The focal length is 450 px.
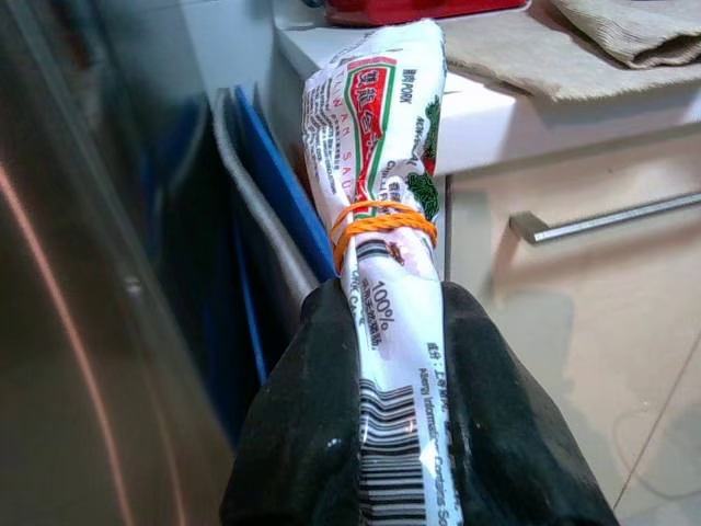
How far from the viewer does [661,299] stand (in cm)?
43.0

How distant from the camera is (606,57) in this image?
0.863 feet

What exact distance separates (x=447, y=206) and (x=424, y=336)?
22.8 centimetres

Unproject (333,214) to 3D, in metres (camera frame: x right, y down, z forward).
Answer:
(-0.005, -0.011, 0.098)

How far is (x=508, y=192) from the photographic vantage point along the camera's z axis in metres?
0.292

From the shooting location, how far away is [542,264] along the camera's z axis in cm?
34.4

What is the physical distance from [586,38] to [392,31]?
9.37 inches

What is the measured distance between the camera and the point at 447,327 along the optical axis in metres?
0.070

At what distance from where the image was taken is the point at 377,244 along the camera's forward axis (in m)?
0.083

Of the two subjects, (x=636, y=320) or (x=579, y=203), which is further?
(x=636, y=320)

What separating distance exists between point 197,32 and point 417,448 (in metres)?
0.720

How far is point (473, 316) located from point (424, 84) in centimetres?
6.0

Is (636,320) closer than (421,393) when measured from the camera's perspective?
No

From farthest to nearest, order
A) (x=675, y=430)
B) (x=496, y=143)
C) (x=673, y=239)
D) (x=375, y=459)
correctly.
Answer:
1. (x=675, y=430)
2. (x=673, y=239)
3. (x=496, y=143)
4. (x=375, y=459)

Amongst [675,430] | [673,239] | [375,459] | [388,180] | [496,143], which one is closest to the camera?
[375,459]

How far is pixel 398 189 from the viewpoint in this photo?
0.310 ft

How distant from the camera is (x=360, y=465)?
0.062 metres

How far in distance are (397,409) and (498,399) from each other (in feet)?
0.047

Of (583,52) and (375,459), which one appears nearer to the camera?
(375,459)

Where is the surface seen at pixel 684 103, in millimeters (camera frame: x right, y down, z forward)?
(204, -102, 275)

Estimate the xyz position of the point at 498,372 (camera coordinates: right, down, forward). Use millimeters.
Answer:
(20, 15, 62)

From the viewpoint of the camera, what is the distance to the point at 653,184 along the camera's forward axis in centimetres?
32.7

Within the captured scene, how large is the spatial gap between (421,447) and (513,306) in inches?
12.84
